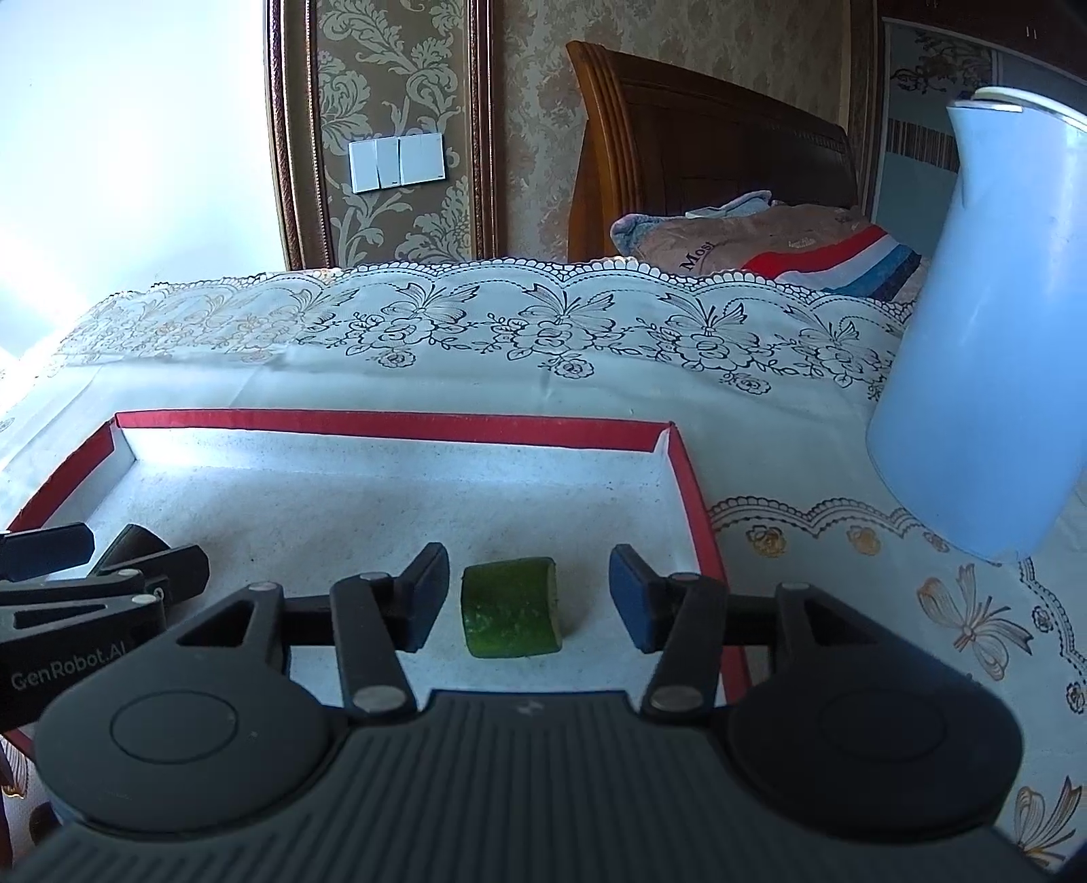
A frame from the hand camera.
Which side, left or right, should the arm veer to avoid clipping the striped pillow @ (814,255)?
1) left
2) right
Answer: 1
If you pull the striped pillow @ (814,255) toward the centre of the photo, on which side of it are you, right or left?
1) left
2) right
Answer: 1
